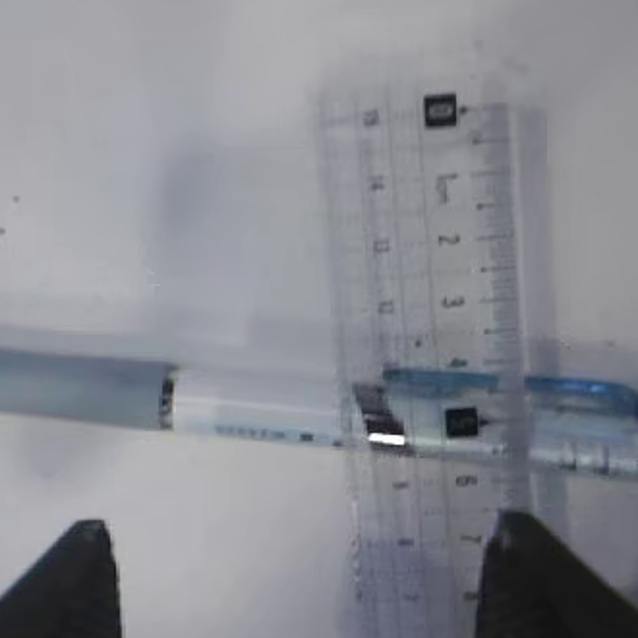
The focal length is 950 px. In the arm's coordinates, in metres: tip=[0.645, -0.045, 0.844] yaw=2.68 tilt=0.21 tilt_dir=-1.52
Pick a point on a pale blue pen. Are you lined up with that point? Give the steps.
Pale blue pen: pixel (261, 399)
Going straight down, the gripper lands at: (314, 434)
Error right in the image ~ -0.008 m
Error up in the image ~ 0.006 m
Image right, in the arm's axes = (cos(yaw), sin(yaw)) = (cos(2.68), sin(2.68)) = (-0.895, 0.445)
Image up, in the arm's axes = (-sin(yaw), cos(yaw)) = (-0.445, -0.895)
Move = error right * image right + error up * image up = -0.008 * (-0.895, 0.445) + 0.006 * (-0.445, -0.895) = (0.004, -0.009) m
Target = tip + move = (0.645, -0.045) + (0.004, -0.009) = (0.649, -0.054) m
Length of the move = sqrt(0.004**2 + (-0.009)**2) = 0.010 m
Lined up (within 0.02 m)? 0.010 < 0.02, so yes
